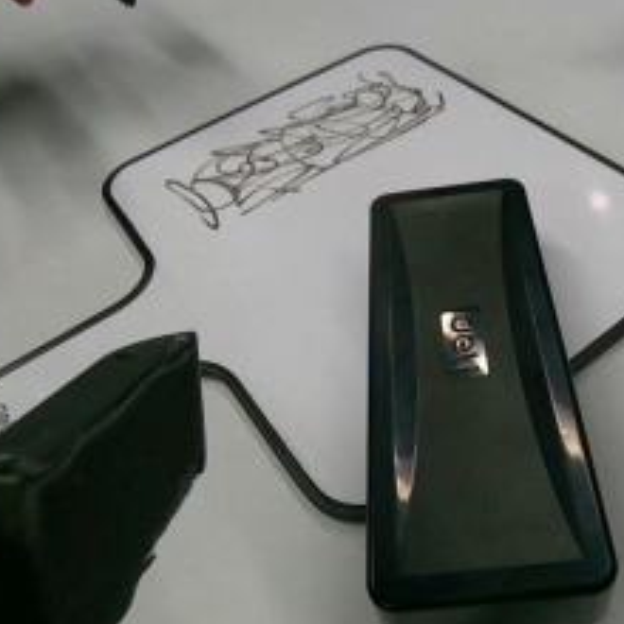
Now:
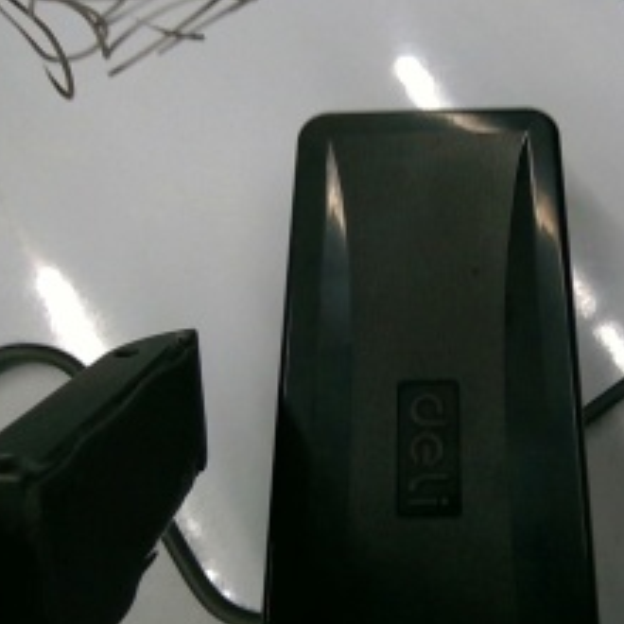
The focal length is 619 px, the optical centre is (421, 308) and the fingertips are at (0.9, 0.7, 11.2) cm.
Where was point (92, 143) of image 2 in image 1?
[231, 251]
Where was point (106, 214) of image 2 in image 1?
[242, 287]
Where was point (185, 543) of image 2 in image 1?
[301, 468]
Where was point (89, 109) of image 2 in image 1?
[229, 233]
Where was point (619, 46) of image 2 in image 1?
[567, 168]
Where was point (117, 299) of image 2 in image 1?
[252, 334]
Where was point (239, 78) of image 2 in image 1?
[324, 208]
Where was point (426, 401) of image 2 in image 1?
[459, 317]
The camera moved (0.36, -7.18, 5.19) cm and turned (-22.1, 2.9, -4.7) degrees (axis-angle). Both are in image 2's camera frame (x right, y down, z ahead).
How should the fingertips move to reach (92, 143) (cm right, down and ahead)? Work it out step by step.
Same point in image 1: (231, 251)
Lens distortion: small
With the camera's turn undone = (231, 251) rotated by (22.1, -2.9, 4.7) degrees = (186, -36)
Parallax in y = -36 - 143 = -179 px
Pixels from centre = -36 - 308 = -344 px
Depth = (focal length * move down - pixels from centre * move ahead) / parallax = (619 * (-7.18) - (-344) * 5.19) / (-179) = (-4444.42 - (-1785.36)) / (-179) = -2659.06 / (-179) = 14.9 cm
Right of the camera = (x - centre x) * depth / focal length = (92 - 421) * 14.9 / 619 = -7.9 cm
Down from the camera = (y - centre y) * depth / focal length = (143 - 308) * 14.9 / 619 = -4.0 cm
Offset = (right, down, depth) - fingertips = (-7.9, -4.0, 14.9) - (0.9, 0.7, 11.2) = (-8.8, -4.7, 3.7) cm
Between the fingers? no
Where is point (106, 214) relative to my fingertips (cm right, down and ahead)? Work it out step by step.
Same point in image 1: (242, 287)
Lens distortion: small
With the camera's turn undone = (242, 287) rotated by (22.1, -2.9, 4.7) degrees = (200, 11)
Parallax in y = 11 - 214 = -203 px
Pixels from centre = 11 - 308 = -297 px
Depth = (focal length * move down - pixels from centre * move ahead) / parallax = (619 * (-7.18) - (-297) * 5.19) / (-203) = (-4444.42 - (-1541.43)) / (-203) = -2902.99 / (-203) = 14.3 cm
Right of the camera = (x - centre x) * depth / focal length = (106 - 421) * 14.3 / 619 = -7.3 cm
Down from the camera = (y - centre y) * depth / focal length = (214 - 308) * 14.3 / 619 = -2.2 cm
Offset = (right, down, depth) - fingertips = (-7.3, -2.2, 14.3) - (0.9, 0.7, 11.2) = (-8.2, -2.9, 3.1) cm
Between the fingers? no
